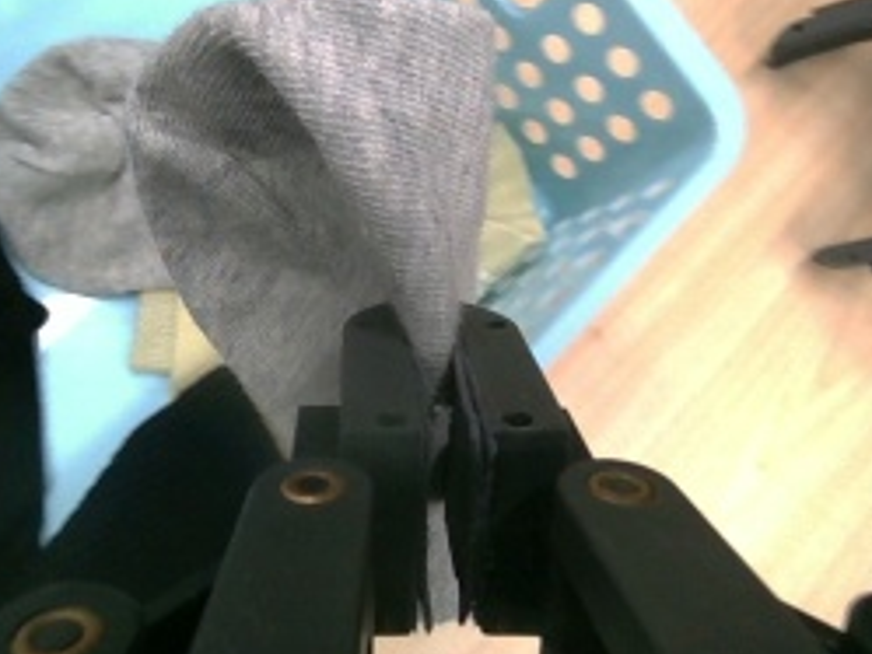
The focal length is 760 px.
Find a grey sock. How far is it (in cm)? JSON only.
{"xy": [54, 173], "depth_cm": 20.2}
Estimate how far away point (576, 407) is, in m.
0.266
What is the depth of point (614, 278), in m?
0.180
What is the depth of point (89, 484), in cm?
21.8
